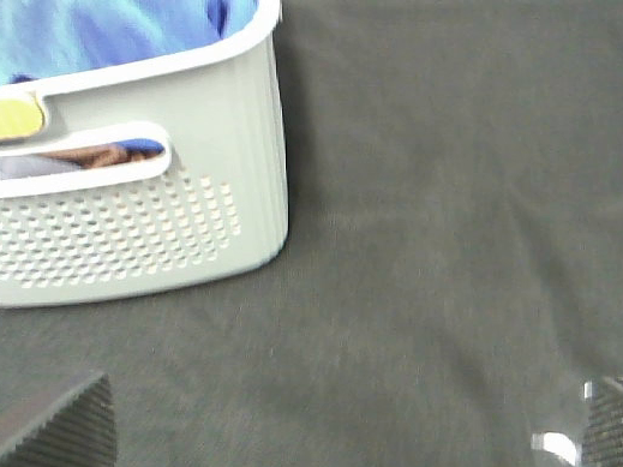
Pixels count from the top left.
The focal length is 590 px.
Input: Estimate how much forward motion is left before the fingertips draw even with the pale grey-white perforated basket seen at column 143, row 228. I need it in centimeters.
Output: The axial distance from the jaws to the pale grey-white perforated basket seen at column 143, row 228 is 25.5 centimeters.
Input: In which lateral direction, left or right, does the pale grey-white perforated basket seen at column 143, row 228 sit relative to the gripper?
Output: Relative to the end effector, the pale grey-white perforated basket seen at column 143, row 228 falls on the left.
